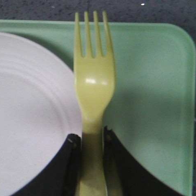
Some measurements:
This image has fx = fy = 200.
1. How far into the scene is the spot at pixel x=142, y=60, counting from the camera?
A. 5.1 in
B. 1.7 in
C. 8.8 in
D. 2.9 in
C.
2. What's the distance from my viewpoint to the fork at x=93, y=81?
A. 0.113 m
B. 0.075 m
A.
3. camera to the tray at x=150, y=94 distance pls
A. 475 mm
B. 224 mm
B.
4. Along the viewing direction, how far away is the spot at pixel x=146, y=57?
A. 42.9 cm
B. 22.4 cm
B.
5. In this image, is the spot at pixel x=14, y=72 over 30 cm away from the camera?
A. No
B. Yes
A.
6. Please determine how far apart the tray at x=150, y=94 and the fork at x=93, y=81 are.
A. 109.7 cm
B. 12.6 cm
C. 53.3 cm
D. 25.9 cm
B.
